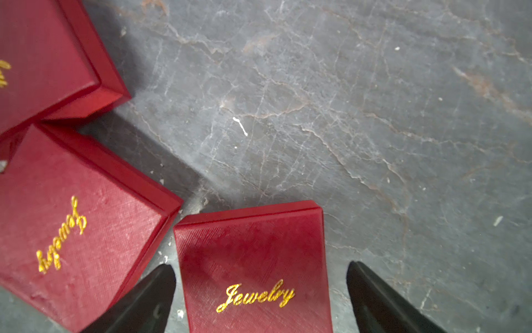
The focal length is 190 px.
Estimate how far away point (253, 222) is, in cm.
10.2
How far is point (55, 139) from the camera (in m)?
0.099
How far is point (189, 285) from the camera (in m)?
0.104
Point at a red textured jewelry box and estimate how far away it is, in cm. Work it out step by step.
Position in the image: (252, 253)
Opposite edges: (181, 277), (326, 265)
Span in pixels = √((326 - 181)² + (277 - 265)²) = 145 px
Real span ≈ 8.1 cm
Distance = focal length · real span / span in pixels = 190 · 8.1 / 145 = 10.6 cm
